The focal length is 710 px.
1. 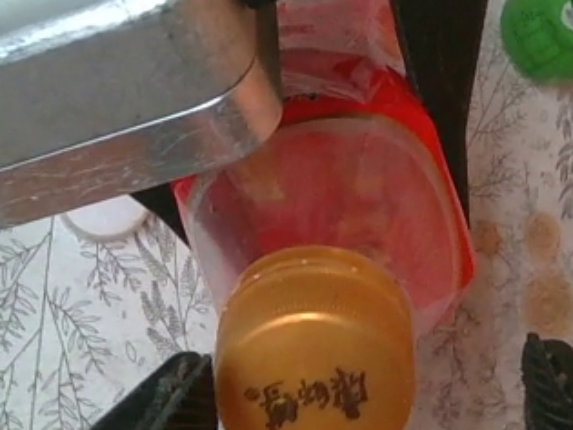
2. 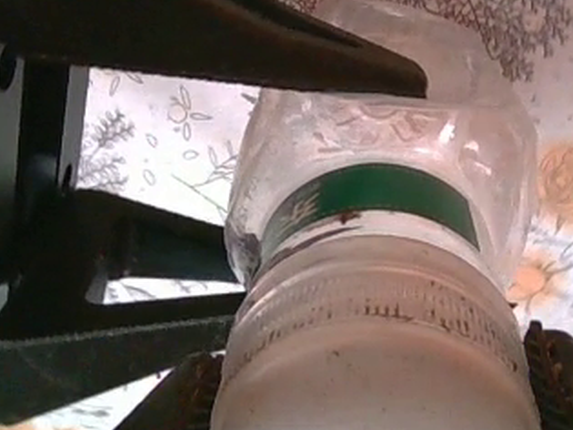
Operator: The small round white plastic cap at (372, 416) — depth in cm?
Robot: approx. 7.9 cm
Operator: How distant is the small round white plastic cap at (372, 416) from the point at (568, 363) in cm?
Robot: approx. 2.4 cm
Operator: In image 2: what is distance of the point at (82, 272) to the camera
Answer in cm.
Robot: approx. 15.4 cm
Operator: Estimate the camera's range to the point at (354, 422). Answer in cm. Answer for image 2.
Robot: approx. 8.0 cm
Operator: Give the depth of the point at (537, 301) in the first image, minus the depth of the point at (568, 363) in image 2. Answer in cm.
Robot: 31.8 cm
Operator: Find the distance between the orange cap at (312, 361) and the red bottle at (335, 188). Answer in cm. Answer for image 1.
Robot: approx. 4.0 cm
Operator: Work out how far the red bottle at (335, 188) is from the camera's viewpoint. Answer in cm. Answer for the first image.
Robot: approx. 13.0 cm
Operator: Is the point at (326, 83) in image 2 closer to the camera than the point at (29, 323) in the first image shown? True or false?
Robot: true
